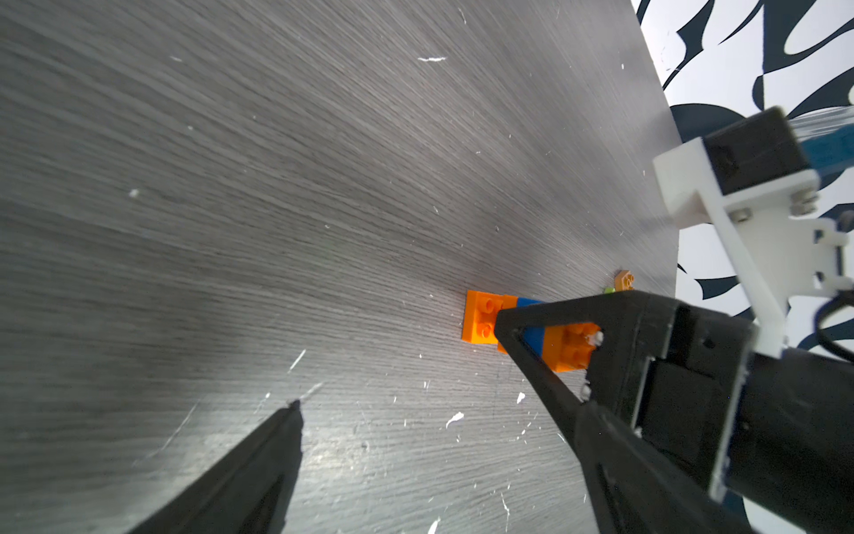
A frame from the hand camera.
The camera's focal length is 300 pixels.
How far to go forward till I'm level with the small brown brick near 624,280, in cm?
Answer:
about 27.4 cm
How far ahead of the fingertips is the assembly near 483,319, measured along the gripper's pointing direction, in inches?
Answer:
about 3.9 in
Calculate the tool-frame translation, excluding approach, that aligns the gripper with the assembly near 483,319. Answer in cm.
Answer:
3.5 cm right and 3.7 cm down
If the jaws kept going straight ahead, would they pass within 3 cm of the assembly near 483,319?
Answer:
no
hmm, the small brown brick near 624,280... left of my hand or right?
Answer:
right
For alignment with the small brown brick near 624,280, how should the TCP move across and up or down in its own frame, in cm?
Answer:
25.3 cm right and 11.2 cm down
